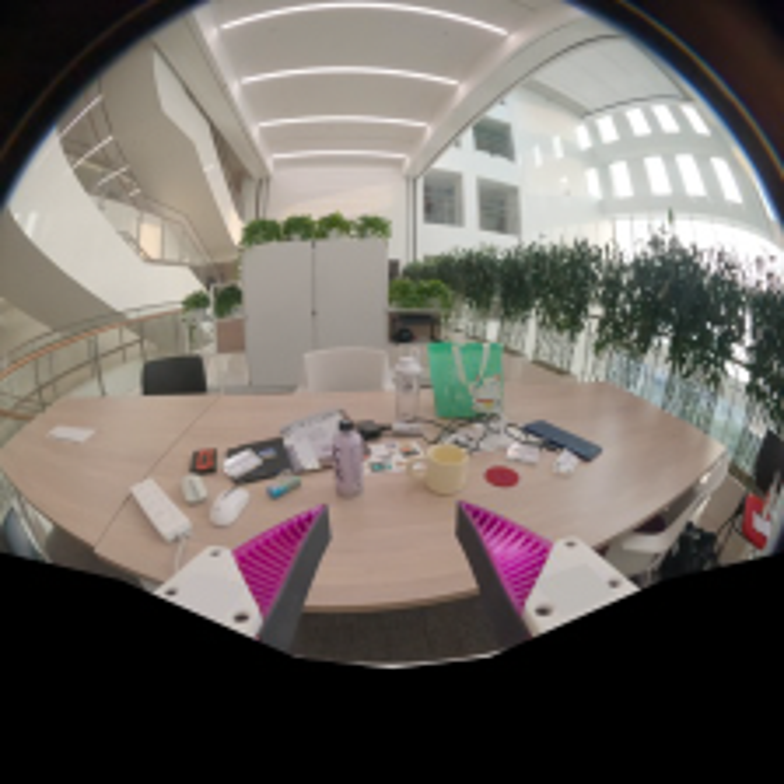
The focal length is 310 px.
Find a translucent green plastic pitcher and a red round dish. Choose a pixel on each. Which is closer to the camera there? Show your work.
Translucent green plastic pitcher: at (467, 376), depth: about 102.1 cm
Red round dish: at (502, 474), depth: about 72.3 cm
Depths: 72.3 < 102.1
Closer to the camera: red round dish
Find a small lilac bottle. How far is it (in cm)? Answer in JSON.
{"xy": [348, 460], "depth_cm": 60.5}
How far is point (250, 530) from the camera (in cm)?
50.5
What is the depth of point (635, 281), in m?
2.040
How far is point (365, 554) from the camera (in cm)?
47.7
